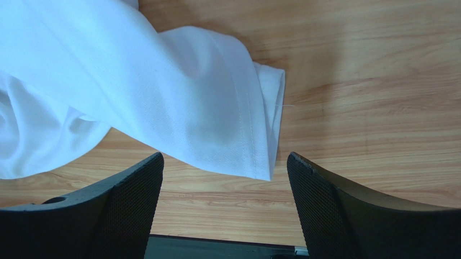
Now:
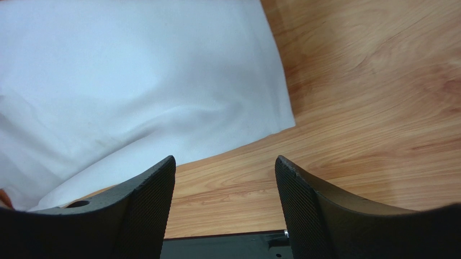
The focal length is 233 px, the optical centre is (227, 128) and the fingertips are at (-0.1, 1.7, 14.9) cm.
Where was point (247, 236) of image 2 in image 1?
[248, 247]
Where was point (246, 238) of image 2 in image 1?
[247, 248]
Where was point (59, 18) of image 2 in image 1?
out of view
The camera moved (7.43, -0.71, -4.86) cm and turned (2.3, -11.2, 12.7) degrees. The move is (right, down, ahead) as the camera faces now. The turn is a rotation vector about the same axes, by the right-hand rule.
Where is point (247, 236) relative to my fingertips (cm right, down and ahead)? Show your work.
In image 1: (248, 247)
Lens distortion: small
Without the rotation = (248, 247) rotated by (-2.3, 11.2, -12.7) degrees = (325, 252)
Parallax in x = 325 − 247 = 78 px
Pixels from centre = 325 − 227 = 98 px
Depth = (focal length × move right − pixels from centre × move ahead) ÷ parallax = (233 × 7.43 − 98 × (-4.86)) ÷ 78 = (1731.19 − (-476.28)) ÷ 78 = 2207.47 ÷ 78 = 28.3 cm
Right of the camera = (x − centre x) × depth ÷ focal length = (247 − 227) × 28.3 ÷ 233 = 2.4 cm
Down from the camera = (y − centre y) × depth ÷ focal length = (236 − 128) × 28.3 ÷ 233 = 13.1 cm
From the fingertips = (right, down, depth) − fingertips = (2.4, 13.1, 28.3) − (-0.1, 1.7, 14.9) = (2.5, 11.4, 13.4) cm
Between the fingers? no
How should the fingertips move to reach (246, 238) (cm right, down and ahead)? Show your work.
In image 1: (247, 248)
Lens distortion: small
Without the rotation = (247, 248) rotated by (-2.3, 11.2, -12.7) degrees = (324, 253)
Parallax in x = 324 − 246 = 78 px
Pixels from centre = 324 − 227 = 97 px
Depth = (focal length × move right − pixels from centre × move ahead) ÷ parallax = (233 × 7.43 − 97 × (-4.86)) ÷ 78 = (1731.19 − (-471.42)) ÷ 78 = 2202.61 ÷ 78 = 28.2 cm
Right of the camera = (x − centre x) × depth ÷ focal length = (246 − 227) × 28.2 ÷ 233 = 2.3 cm
Down from the camera = (y − centre y) × depth ÷ focal length = (238 − 128) × 28.2 ÷ 233 = 13.3 cm
From the fingertips = (right, down, depth) − fingertips = (2.3, 13.3, 28.2) − (-0.1, 1.7, 14.9) = (2.4, 11.6, 13.3) cm
Between the fingers? no
